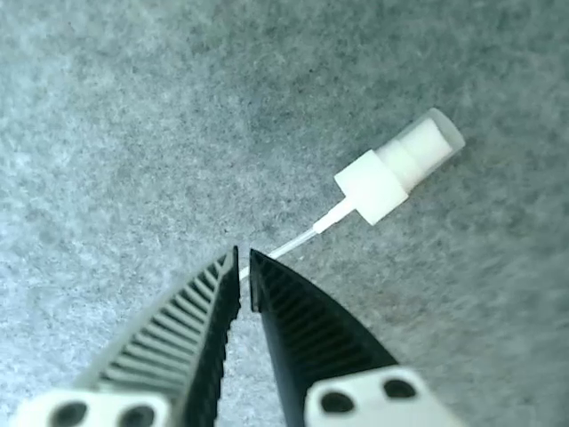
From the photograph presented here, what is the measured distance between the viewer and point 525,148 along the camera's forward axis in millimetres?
150

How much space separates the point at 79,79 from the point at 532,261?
190 mm

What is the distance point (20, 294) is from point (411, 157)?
166mm

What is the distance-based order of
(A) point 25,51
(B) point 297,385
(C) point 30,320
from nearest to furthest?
(B) point 297,385 → (A) point 25,51 → (C) point 30,320

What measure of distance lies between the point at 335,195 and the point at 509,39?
78 millimetres

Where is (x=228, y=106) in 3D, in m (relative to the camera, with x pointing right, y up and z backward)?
(-0.019, 0.038, -0.138)

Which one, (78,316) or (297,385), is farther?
(78,316)

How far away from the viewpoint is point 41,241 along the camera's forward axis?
0.16 m

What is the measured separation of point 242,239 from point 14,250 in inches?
3.52

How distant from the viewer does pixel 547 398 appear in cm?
21.3

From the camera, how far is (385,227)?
0.16 metres

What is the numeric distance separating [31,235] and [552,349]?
0.788ft

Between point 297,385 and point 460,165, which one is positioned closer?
point 297,385

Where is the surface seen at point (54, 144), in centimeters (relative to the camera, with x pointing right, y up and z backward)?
(-8.0, 2.5, -14.1)

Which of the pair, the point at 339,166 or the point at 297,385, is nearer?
the point at 297,385

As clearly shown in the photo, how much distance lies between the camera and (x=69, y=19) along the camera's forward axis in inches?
4.89

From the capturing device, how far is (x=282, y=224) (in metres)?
0.16

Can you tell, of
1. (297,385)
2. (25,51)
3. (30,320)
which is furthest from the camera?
(30,320)

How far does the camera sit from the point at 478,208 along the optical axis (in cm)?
16.0

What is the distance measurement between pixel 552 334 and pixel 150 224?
0.629ft

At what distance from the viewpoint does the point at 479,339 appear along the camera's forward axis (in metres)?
0.19

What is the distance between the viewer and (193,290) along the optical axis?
0.11 meters

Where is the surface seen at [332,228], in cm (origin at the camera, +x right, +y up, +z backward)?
(2.0, -0.5, -16.1)
